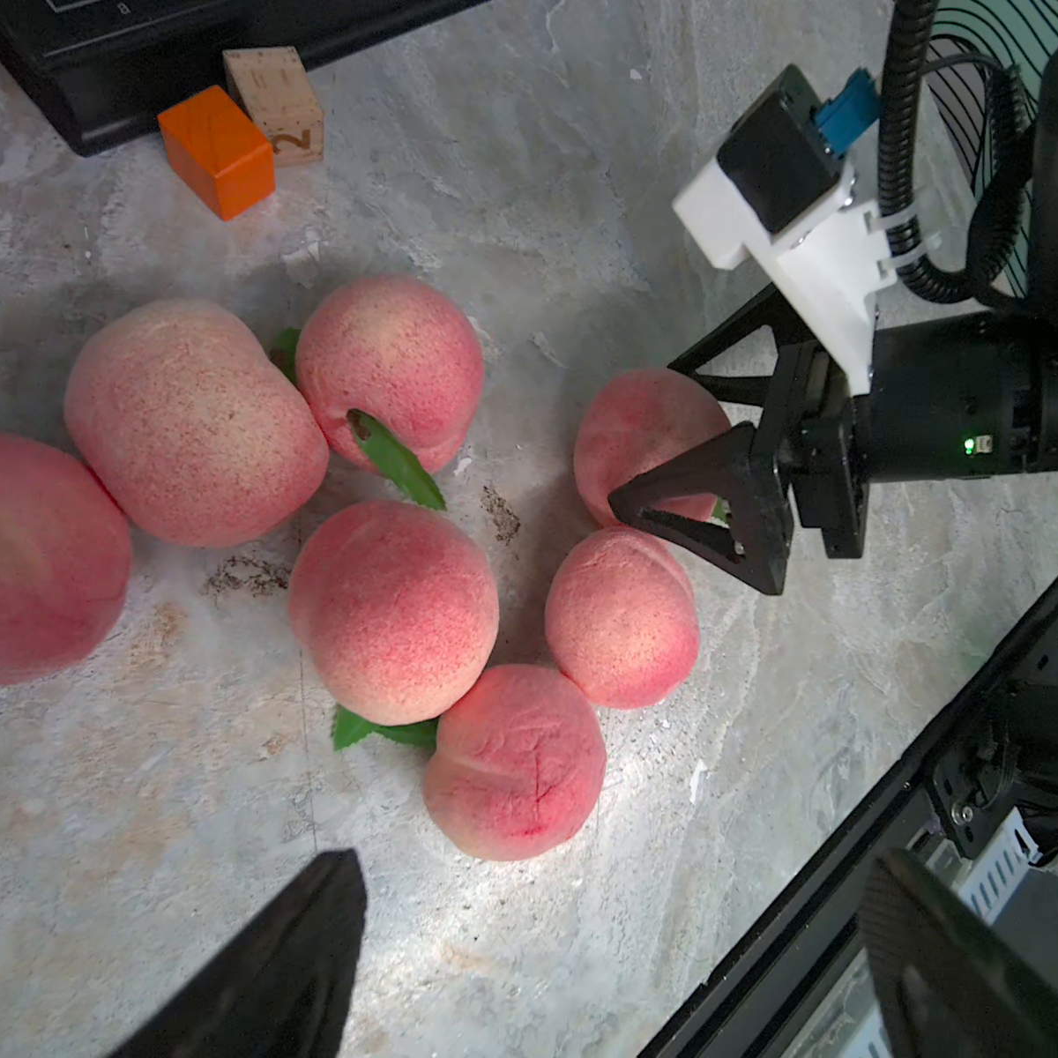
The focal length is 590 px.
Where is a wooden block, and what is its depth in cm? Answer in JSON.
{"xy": [269, 82], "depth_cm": 25.6}
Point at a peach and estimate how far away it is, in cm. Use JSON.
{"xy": [192, 428], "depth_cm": 19.5}
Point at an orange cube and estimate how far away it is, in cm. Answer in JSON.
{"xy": [216, 145], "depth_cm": 24.5}
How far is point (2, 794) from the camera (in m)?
0.217
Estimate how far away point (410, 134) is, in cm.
31.3
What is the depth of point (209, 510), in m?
0.205
